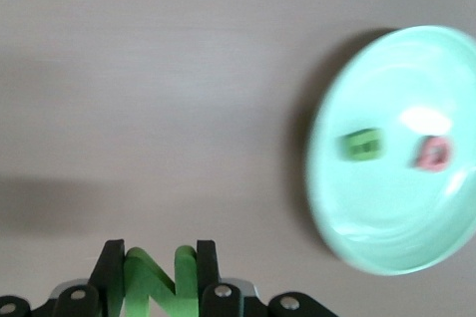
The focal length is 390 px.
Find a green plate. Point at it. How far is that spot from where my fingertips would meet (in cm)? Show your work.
Where the fingertips would meet: pixel (159, 260), depth: about 16.4 cm
Green plate: pixel (392, 215), depth: about 32.3 cm
Ahead = object depth - fingertip depth = 32.3 - 16.4 = 15.9 cm
Right of the fingertips: about 18.6 cm
Down from the fingertips: about 2.1 cm
Distance = sqrt(ahead^2 + right^2 + down^2) = sqrt(15.9^2 + 18.6^2 + 2.1^2) = 24.6 cm
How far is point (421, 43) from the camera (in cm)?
30.0
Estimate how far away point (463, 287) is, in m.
0.369
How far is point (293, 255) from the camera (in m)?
0.303
